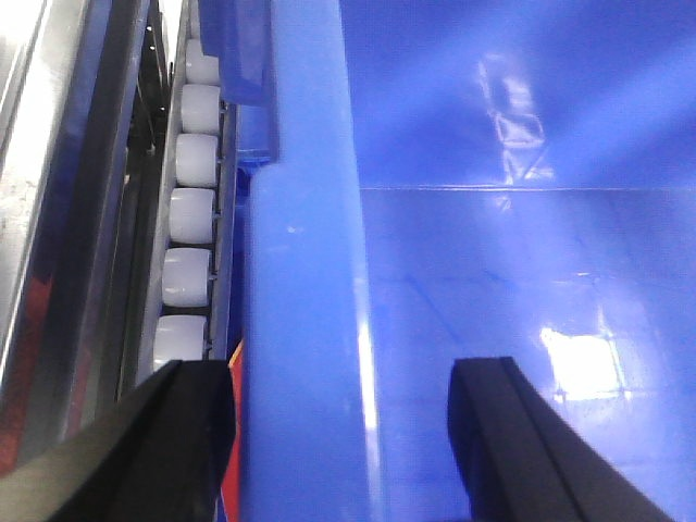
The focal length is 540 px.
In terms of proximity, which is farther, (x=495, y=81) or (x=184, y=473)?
(x=495, y=81)

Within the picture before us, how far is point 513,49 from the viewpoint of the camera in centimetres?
23.0

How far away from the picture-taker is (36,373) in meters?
0.244

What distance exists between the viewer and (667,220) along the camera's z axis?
0.327 metres

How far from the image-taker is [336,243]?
0.325 feet

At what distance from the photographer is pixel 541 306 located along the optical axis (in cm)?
29.6

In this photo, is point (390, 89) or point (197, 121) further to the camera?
point (197, 121)

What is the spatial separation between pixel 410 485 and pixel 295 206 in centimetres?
20.2

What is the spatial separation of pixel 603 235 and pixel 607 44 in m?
0.125

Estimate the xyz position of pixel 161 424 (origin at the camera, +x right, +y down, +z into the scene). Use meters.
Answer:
(-0.028, 0.030, 0.086)

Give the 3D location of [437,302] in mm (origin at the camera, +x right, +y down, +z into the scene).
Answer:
(55, 36, 291)

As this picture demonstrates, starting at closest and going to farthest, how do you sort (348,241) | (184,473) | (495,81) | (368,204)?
(184,473)
(348,241)
(495,81)
(368,204)

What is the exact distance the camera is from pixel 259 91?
184mm

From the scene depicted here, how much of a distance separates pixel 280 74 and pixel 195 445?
7.7 cm

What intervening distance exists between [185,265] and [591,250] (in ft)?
0.748

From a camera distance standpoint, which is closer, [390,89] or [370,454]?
[370,454]

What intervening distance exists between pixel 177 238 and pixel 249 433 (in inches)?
8.43

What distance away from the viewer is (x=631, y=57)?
0.240m

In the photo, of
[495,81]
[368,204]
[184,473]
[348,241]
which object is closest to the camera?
[184,473]

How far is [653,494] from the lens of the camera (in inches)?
10.24

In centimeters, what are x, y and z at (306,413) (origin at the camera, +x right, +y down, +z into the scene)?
(-0.5, 2.8, 8.6)

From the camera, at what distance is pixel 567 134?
11.28 inches

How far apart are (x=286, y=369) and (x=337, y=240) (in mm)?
25
